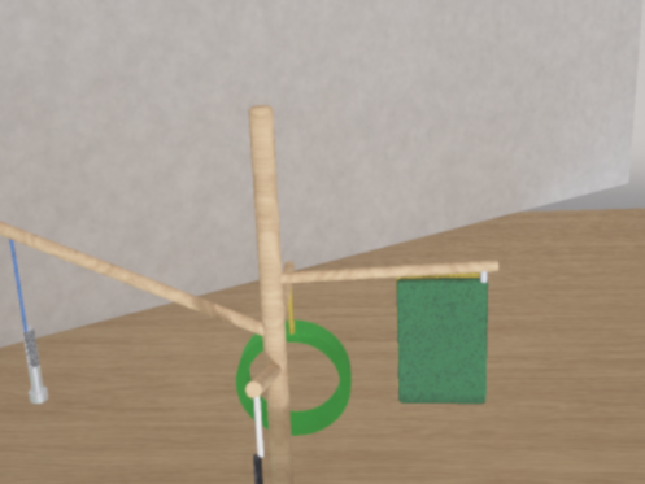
**Is the sponge @ 441,339 more than 65 cm from where the picture was taken?**
no

**Compute the depth of point 303,461 in camera coordinates.**
256.0 cm

**From the camera's point of view, is point 310,422 more than 28 cm away?**
yes

**Identify the one closer to the camera: point 301,432 or point 257,483.**
point 257,483

**How far is point 255,343 from me, looking through this camera?**
64.1 cm

